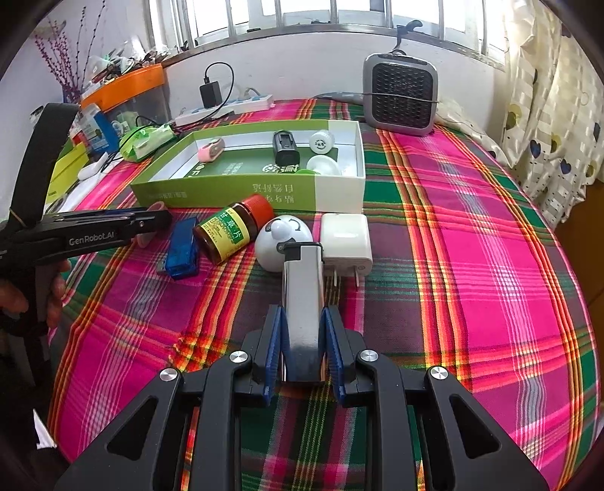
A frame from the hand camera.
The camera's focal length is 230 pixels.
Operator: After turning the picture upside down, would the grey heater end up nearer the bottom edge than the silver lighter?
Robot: Yes
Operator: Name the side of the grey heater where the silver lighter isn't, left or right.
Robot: Right
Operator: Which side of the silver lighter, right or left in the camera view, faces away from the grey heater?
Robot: Left
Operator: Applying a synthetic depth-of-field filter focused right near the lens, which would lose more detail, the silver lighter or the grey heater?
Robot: The grey heater
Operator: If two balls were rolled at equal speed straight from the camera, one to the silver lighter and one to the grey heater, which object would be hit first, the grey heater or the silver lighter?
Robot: The silver lighter
